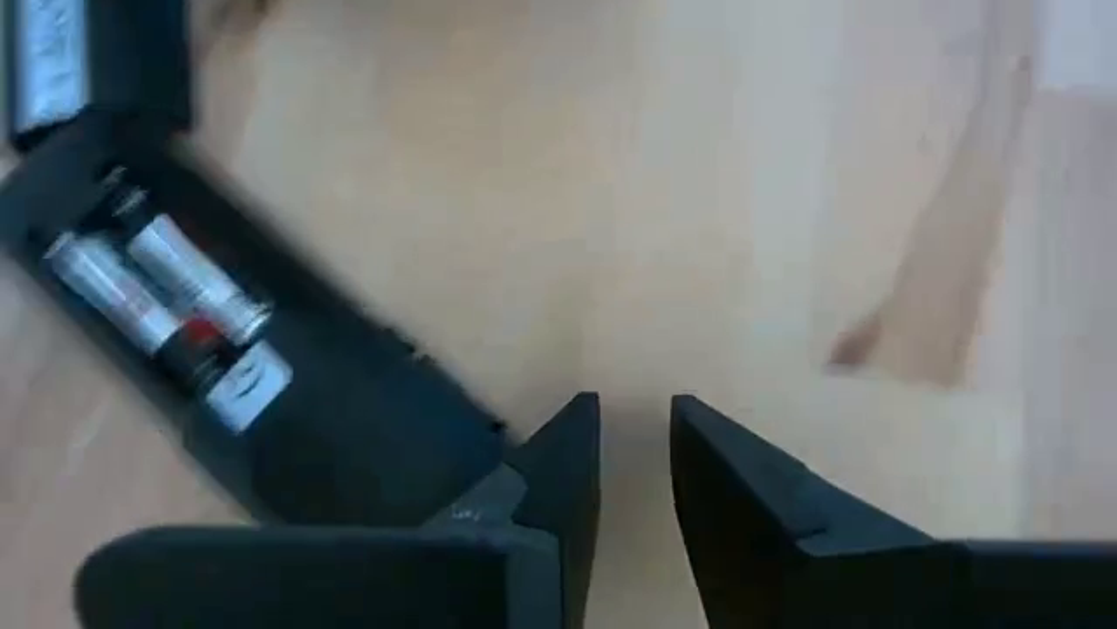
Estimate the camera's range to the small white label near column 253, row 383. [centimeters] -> 10.4 centimeters
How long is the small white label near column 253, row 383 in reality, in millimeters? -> 15 millimeters
